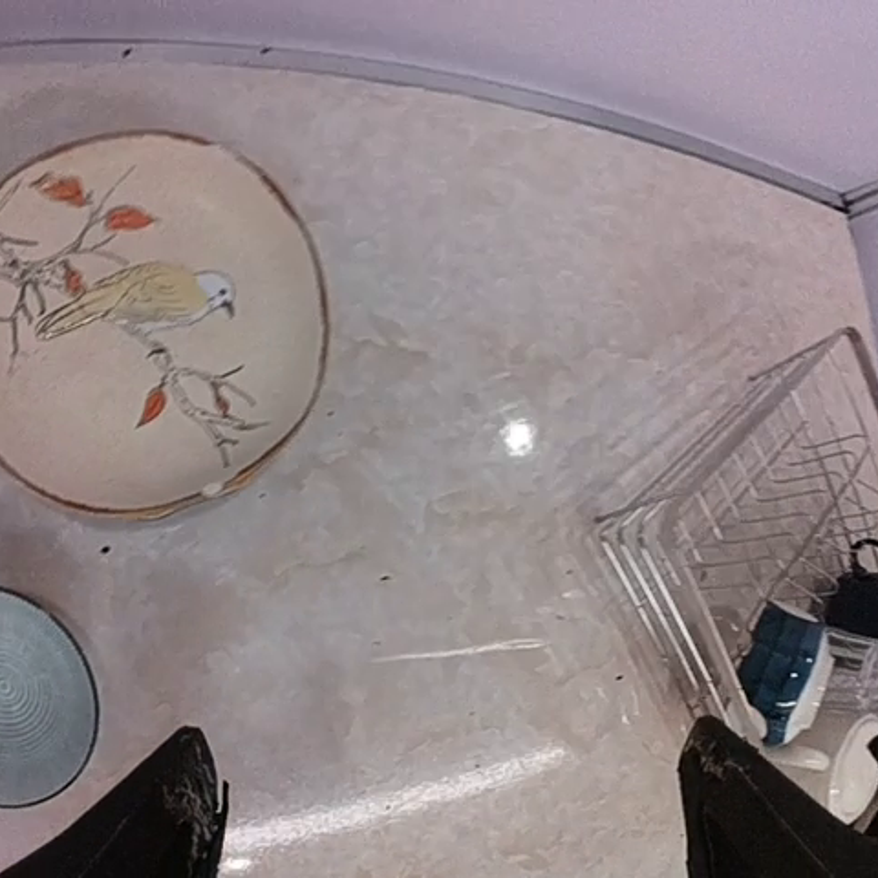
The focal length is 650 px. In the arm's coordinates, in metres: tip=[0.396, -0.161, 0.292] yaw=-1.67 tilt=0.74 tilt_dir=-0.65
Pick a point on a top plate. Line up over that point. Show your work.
Top plate: pixel (134, 306)
Going straight down, the gripper lands at: (232, 606)
Error right in the image ≈ -0.061 m
Error up in the image ≈ 0.152 m
Image right, in the arm's axes = (cos(yaw), sin(yaw)) = (cos(-1.67), sin(-1.67)) = (-0.099, -0.995)
Image up, in the arm's axes = (-sin(yaw), cos(yaw)) = (0.995, -0.099)
Move = error right × image right + error up × image up = -0.061 × (-0.099, -0.995) + 0.152 × (0.995, -0.099) = (0.157, 0.046) m
Goal = tip + move = (0.396, -0.161) + (0.157, 0.046) = (0.553, -0.115) m
Length of the move = √(0.157² + 0.046²) = 0.164 m
Lined up before moving (within 0.02 m)? 0.164 ≥ 0.02, so no
